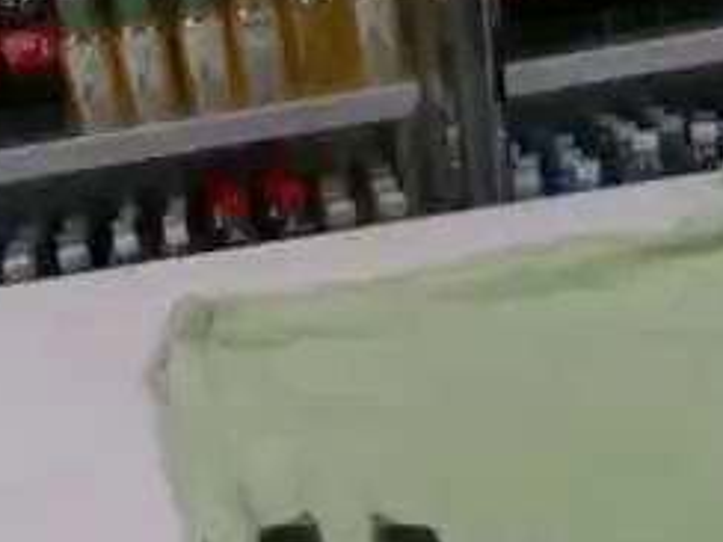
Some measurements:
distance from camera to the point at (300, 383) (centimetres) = 40.8
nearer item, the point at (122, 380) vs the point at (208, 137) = point at (122, 380)
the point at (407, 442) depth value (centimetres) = 35.8
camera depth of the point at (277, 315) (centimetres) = 46.1
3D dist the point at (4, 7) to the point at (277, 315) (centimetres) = 87.9
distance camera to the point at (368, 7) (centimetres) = 123.8
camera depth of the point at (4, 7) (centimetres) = 116.8
